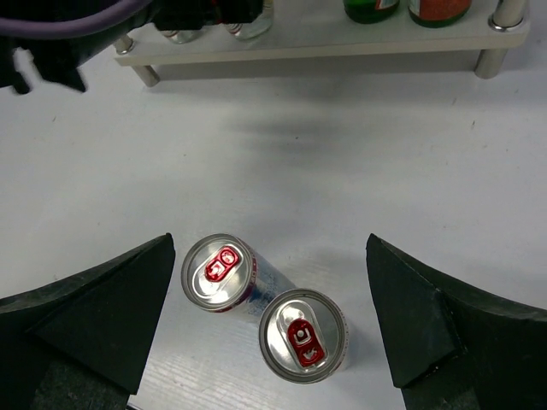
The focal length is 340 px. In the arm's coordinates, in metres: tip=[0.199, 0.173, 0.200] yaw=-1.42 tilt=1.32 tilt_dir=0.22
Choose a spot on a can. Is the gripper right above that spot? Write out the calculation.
Can: pixel (302, 328)
Going straight down, the gripper lands at: (333, 305)
Error right in the picture ≈ 0.000 m
Error up in the picture ≈ -0.030 m
Picture right, in the arm's axes = (cos(yaw), sin(yaw)) = (cos(-1.42), sin(-1.42)) = (0.150, -0.989)
Picture up, in the arm's axes = (-sin(yaw), cos(yaw)) = (0.989, 0.150)
Move = error right * picture right + error up * picture up = 0.000 * (0.150, -0.989) + (-0.030) * (0.989, 0.150) = (-0.030, -0.004) m
New position = tip + move = (0.199, 0.173) + (-0.030, -0.004) = (0.169, 0.169) m
Distance to move = sqrt((-0.030)^2 + (-0.004)^2) = 0.030 m
Lined up (within 0.02 m)? 0.030 >= 0.02, so no
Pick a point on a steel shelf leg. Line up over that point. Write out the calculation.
Steel shelf leg: pixel (508, 16)
Going straight down, the gripper lands at: (333, 305)
Error right in the picture ≈ 0.189 m
Error up in the picture ≈ 0.242 m
Picture right, in the arm's axes = (cos(yaw), sin(yaw)) = (cos(-1.42), sin(-1.42)) = (0.150, -0.989)
Picture up, in the arm's axes = (-sin(yaw), cos(yaw)) = (0.989, 0.150)
Move = error right * picture right + error up * picture up = 0.189 * (0.150, -0.989) + 0.242 * (0.989, 0.150) = (0.268, -0.151) m
New position = tip + move = (0.199, 0.173) + (0.268, -0.151) = (0.467, 0.022) m
Distance to move = sqrt(0.268^2 + (-0.151)^2) = 0.308 m
Lined up before moving (within 0.02 m)? 0.308 >= 0.02, so no
